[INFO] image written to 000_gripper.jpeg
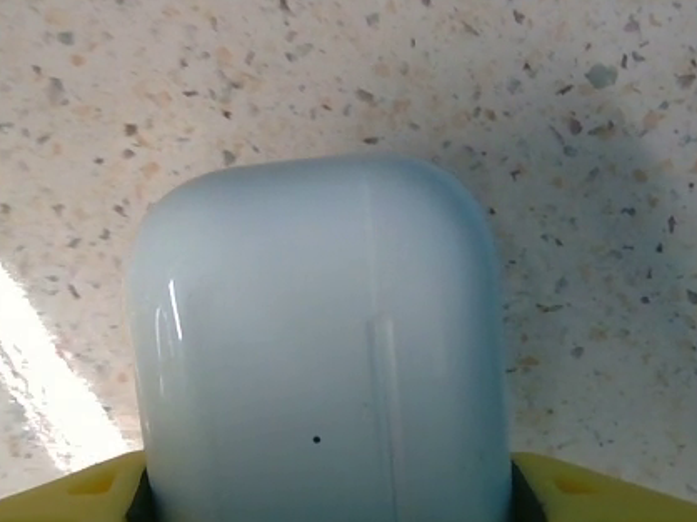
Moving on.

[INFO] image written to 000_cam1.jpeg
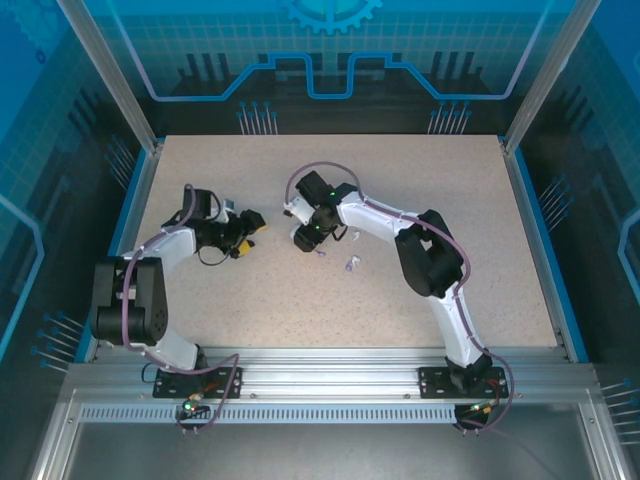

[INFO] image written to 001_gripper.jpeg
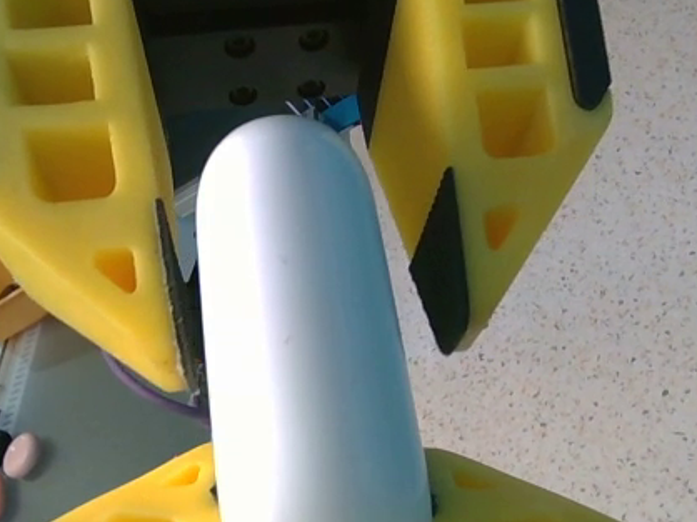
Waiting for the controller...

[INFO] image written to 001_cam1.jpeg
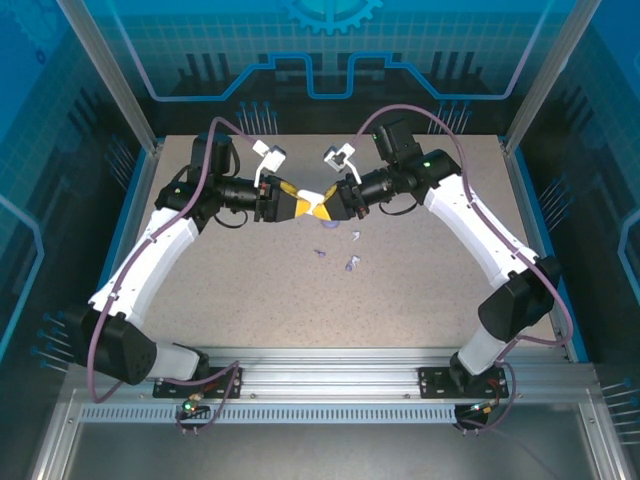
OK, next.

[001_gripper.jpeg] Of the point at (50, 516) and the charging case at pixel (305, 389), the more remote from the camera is the point at (50, 516).
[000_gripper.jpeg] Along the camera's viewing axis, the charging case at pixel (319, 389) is 68 mm out.
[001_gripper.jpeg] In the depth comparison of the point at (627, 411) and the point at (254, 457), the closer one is the point at (254, 457).
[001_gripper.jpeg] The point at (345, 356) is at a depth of 66 mm.
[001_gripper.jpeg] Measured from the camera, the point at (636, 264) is 443 mm away.
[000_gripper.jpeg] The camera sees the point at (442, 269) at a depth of 68 mm.
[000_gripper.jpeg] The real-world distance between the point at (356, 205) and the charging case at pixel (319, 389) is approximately 20 mm.
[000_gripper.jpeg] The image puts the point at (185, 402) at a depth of 71 mm.
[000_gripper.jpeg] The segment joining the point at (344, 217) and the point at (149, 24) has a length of 75 mm.
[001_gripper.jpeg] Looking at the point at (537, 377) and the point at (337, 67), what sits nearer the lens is the point at (337, 67).
